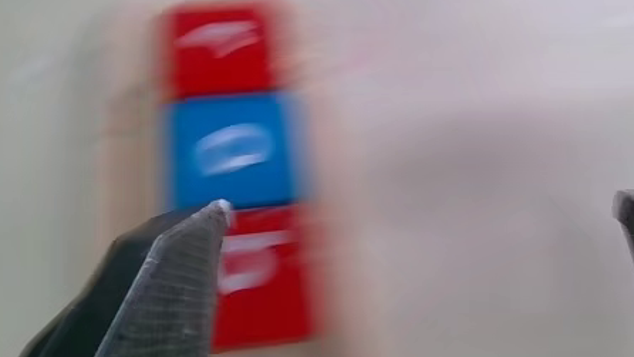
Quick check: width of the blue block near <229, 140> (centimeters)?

Around 2.9 centimeters

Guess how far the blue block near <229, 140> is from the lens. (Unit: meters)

Around 0.140 meters

